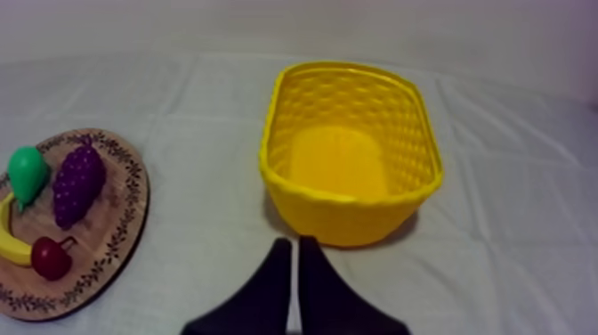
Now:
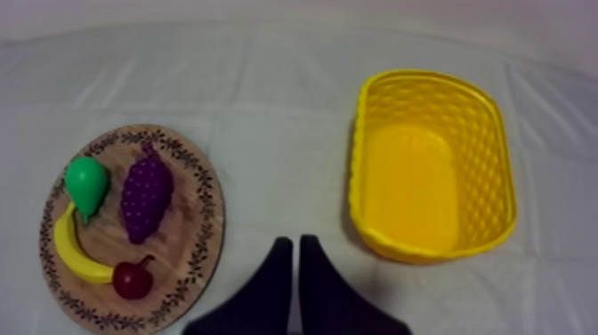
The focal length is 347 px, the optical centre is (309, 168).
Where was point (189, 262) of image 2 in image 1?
[108, 244]
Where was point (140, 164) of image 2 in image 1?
[77, 151]
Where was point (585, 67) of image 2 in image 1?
[519, 79]
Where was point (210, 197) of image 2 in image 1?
[137, 185]
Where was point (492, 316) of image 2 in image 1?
[443, 304]
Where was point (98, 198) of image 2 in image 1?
[35, 187]
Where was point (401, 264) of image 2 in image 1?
[329, 249]
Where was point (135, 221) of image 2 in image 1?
[63, 201]
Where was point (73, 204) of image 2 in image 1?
[12, 194]
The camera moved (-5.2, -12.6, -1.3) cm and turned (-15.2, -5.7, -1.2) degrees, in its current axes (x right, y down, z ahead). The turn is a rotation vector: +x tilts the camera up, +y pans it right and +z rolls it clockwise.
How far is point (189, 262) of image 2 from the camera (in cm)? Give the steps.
In image 1: (108, 244)
Lens distortion: too large to triangulate
Depth by eye ≈ 38.8 cm
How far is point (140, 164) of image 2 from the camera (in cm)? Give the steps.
In image 1: (77, 151)
Lens distortion: too large to triangulate
Depth by eye ≈ 40.1 cm
